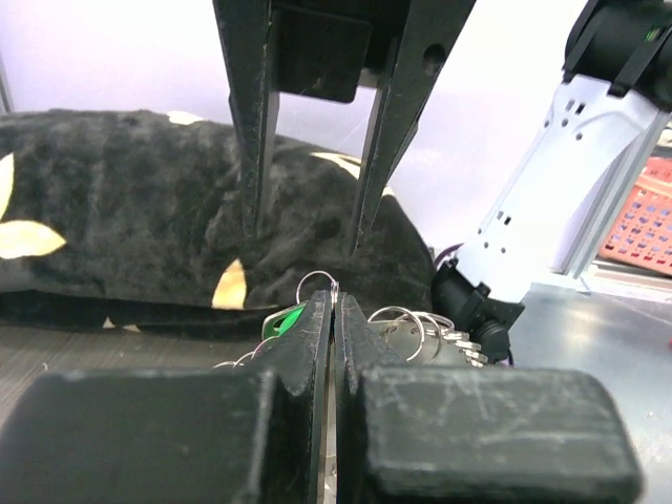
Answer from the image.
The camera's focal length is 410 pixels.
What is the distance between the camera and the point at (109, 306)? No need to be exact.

approximately 17 inches

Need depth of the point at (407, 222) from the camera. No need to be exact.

approximately 17 inches

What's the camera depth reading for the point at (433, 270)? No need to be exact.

approximately 17 inches

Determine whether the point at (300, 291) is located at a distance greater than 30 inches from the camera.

no

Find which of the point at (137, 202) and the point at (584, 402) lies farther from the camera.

the point at (137, 202)

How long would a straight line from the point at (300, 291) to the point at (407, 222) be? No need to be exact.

approximately 5 inches

